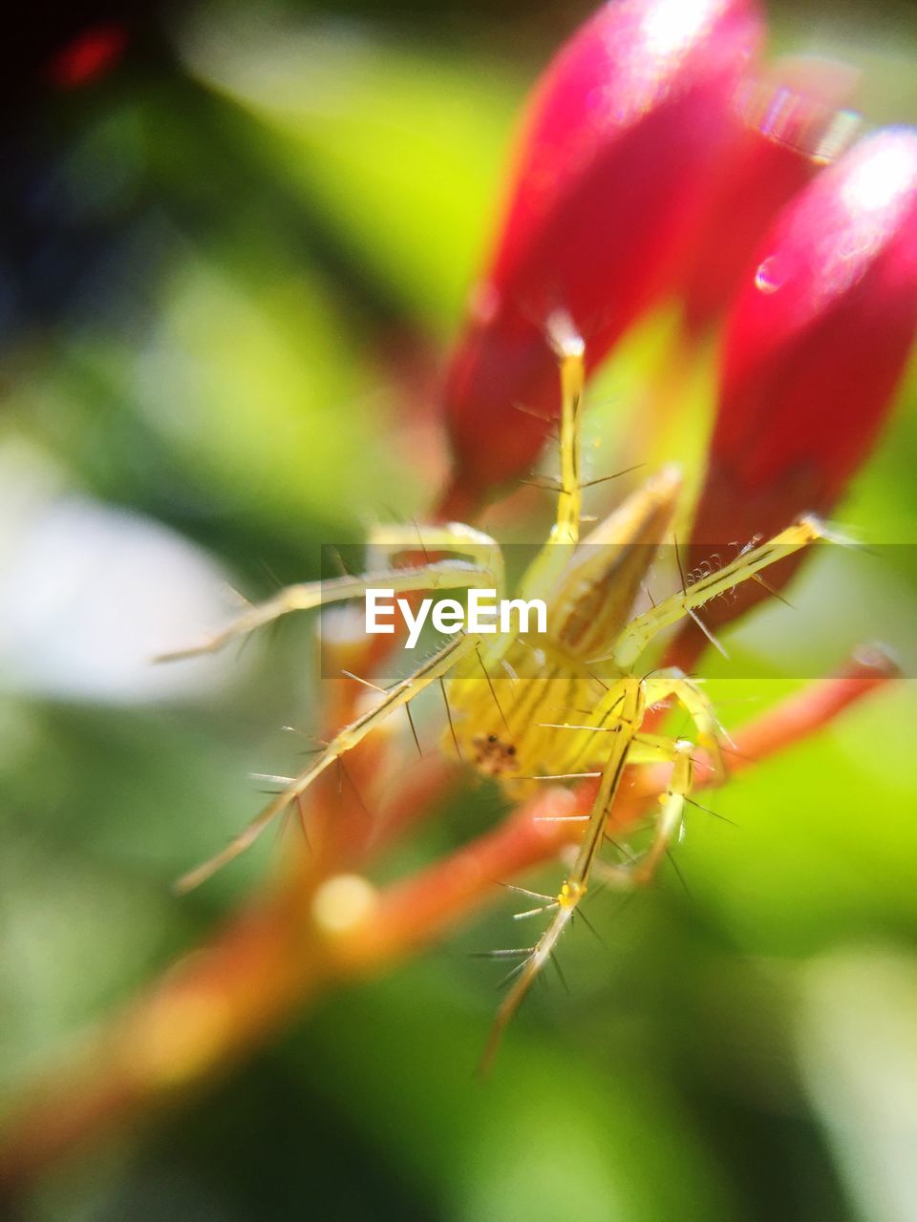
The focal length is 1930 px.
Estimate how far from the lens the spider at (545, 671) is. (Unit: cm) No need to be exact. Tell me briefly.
The camera is separated from the spider at (545, 671) by 4 cm.
